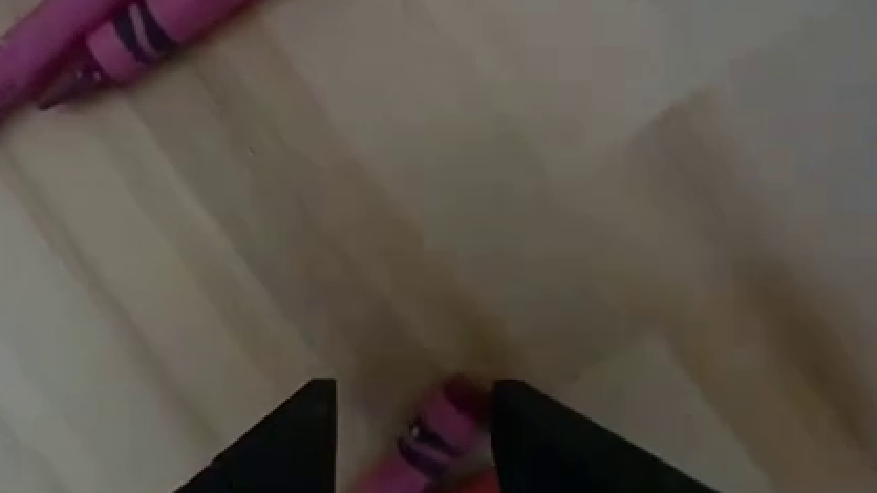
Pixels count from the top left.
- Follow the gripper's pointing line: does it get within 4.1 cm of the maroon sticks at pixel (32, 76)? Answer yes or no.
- no
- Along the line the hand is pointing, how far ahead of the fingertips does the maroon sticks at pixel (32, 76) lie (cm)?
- 1.5 cm
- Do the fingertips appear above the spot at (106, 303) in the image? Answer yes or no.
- no
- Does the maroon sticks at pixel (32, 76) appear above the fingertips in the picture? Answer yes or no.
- yes
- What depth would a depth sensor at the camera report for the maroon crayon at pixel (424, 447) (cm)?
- 10.4 cm
